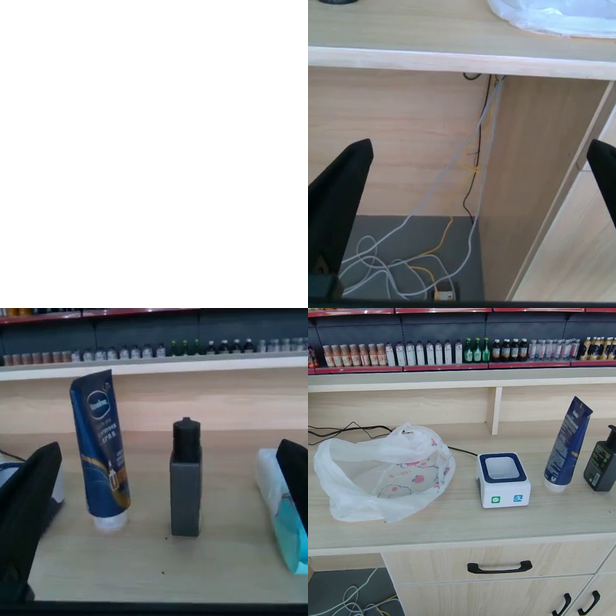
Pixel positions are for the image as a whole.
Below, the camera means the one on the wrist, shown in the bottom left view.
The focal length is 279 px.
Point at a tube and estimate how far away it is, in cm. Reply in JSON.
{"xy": [102, 448], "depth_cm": 31.6}
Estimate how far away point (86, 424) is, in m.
0.295
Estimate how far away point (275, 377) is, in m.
0.635
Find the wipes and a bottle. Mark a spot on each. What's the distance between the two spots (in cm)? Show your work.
Wipes: at (287, 525), depth ~ 33.5 cm
Bottle: at (187, 483), depth ~ 33.9 cm
Offset in the image plane ~ 13.2 cm
Depth offset = 33.9 - 33.5 = 0.4 cm
Straight-line distance = sqrt(offset in the image plane**2 + depth offset**2) = sqrt(13.2**2 + 0.4**2) = 13.2 cm
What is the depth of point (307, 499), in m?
0.098
